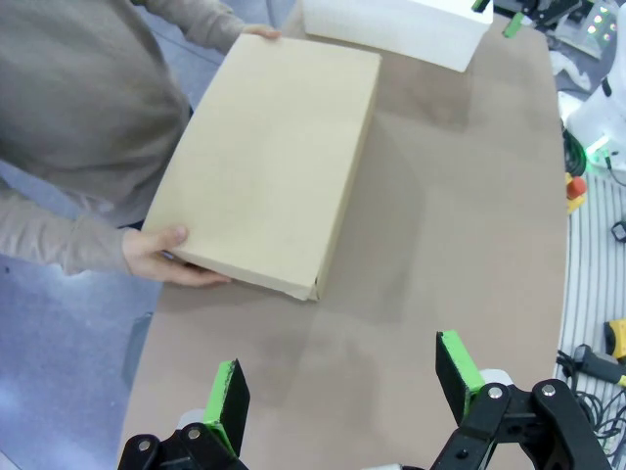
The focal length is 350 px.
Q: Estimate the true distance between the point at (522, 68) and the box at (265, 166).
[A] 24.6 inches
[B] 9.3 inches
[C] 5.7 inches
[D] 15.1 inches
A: [A] 24.6 inches
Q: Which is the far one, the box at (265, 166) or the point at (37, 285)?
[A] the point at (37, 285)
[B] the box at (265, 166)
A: [A] the point at (37, 285)
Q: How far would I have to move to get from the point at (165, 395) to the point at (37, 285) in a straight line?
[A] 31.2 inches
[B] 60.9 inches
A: [B] 60.9 inches
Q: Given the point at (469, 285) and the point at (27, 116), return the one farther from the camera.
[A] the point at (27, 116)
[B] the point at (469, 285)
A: [B] the point at (469, 285)
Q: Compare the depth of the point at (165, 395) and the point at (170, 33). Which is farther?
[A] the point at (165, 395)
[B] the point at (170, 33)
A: [B] the point at (170, 33)
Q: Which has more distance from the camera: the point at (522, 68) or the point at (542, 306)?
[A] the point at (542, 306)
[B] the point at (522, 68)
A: [B] the point at (522, 68)
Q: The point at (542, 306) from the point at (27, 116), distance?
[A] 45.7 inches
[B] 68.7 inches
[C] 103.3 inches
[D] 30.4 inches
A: [D] 30.4 inches
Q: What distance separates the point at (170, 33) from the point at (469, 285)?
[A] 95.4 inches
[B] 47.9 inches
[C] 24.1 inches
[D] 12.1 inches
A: [A] 95.4 inches
